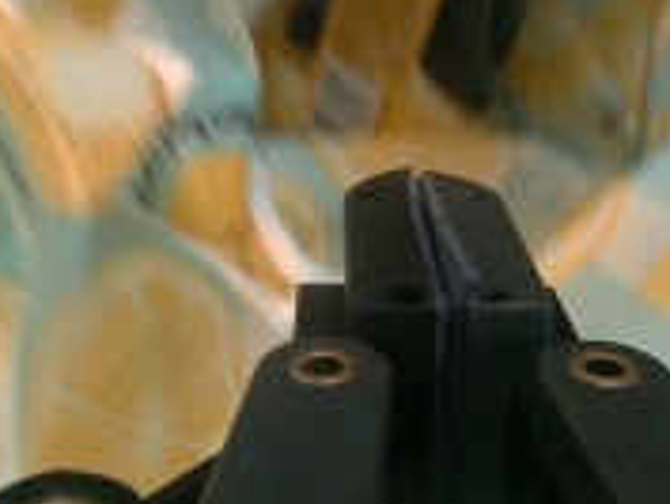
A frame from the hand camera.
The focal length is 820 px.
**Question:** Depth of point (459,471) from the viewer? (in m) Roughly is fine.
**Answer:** 0.09 m

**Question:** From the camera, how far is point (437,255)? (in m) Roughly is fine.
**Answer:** 0.10 m

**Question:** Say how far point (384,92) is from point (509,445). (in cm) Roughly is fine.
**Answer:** 11 cm

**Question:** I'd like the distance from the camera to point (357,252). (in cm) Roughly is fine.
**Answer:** 10 cm

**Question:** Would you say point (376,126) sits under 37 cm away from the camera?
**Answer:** yes

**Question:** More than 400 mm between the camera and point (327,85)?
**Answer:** no

